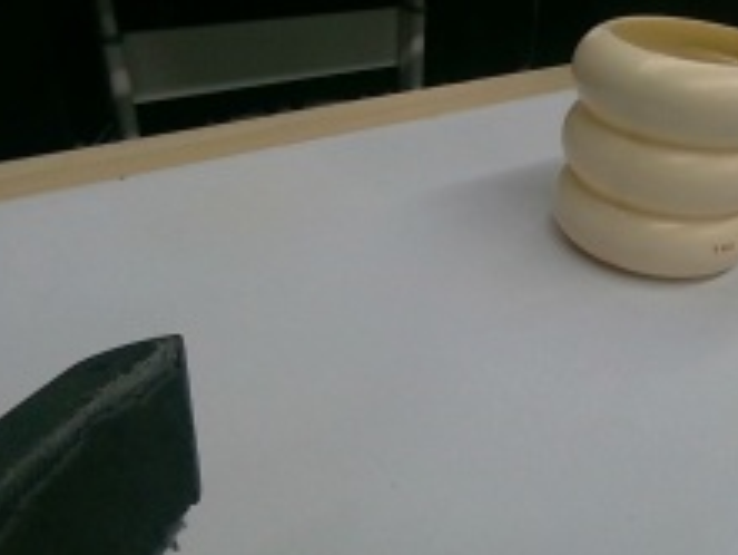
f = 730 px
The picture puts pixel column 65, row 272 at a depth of 323 millimeters.
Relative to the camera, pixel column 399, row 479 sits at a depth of 224 millimeters.
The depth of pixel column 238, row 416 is 249 millimeters.
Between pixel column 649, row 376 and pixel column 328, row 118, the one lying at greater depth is pixel column 328, row 118.
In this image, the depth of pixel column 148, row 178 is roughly 401 millimeters.
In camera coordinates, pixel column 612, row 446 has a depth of 234 millimeters.
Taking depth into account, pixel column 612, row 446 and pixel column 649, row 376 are 45 millimeters apart.
